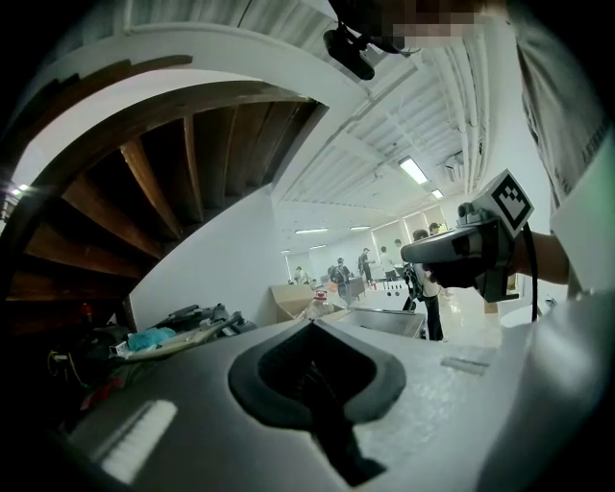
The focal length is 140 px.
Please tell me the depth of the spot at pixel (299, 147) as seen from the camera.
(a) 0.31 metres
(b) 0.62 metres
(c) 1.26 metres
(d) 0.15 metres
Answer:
(c) 1.26 metres
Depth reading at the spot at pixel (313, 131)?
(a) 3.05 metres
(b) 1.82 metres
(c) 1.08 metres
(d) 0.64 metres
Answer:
(c) 1.08 metres
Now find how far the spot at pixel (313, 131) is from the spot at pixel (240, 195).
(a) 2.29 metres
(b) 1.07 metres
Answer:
(b) 1.07 metres
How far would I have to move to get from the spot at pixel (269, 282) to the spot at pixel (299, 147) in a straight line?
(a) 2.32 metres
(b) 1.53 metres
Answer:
(b) 1.53 metres
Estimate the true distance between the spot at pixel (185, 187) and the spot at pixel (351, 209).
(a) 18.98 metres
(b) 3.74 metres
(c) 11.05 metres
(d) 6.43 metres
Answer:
(b) 3.74 metres
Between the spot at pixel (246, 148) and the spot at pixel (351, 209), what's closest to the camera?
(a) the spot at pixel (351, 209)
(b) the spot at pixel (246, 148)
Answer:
(b) the spot at pixel (246, 148)
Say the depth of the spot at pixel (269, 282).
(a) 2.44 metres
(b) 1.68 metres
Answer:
(b) 1.68 metres
